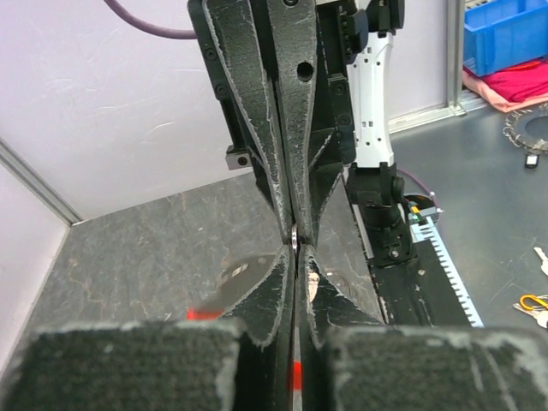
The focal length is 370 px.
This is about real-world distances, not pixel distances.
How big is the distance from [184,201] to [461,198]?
2.021ft

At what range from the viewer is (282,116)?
0.534 feet

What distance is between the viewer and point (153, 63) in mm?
766

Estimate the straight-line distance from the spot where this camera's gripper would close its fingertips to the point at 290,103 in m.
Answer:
0.07

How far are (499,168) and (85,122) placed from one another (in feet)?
2.87

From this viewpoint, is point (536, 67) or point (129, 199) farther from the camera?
point (129, 199)

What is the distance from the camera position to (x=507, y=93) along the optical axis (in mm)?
768

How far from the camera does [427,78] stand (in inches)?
31.81

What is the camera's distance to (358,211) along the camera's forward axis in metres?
0.71

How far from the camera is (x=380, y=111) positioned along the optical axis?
0.54 meters

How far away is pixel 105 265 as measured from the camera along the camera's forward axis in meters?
0.84

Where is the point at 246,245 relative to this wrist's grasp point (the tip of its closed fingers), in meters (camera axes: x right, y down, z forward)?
(-0.064, 0.061, 0.600)

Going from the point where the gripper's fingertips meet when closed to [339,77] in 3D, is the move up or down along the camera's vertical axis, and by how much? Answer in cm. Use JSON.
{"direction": "up", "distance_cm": 8.7}

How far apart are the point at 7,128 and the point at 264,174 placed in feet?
2.88

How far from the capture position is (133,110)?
2.732 feet

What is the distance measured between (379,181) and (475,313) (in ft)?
0.77

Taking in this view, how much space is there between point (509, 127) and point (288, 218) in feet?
2.52

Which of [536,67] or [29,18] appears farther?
[536,67]

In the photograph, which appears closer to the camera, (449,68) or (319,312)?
(319,312)

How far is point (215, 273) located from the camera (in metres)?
0.72

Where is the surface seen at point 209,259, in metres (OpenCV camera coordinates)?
(-0.128, 0.109, 0.753)

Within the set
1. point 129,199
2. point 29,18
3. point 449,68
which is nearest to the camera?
point 29,18

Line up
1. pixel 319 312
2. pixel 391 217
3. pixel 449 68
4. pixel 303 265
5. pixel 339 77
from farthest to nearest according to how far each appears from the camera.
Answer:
1. pixel 449 68
2. pixel 391 217
3. pixel 339 77
4. pixel 303 265
5. pixel 319 312

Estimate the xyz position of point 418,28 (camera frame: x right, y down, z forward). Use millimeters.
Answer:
(296, -363, 734)

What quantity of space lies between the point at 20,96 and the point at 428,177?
852 mm

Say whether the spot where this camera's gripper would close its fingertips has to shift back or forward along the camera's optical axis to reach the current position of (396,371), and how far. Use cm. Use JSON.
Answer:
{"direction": "back", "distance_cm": 11.8}

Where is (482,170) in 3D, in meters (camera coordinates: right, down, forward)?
(0.403, -0.067, 0.684)
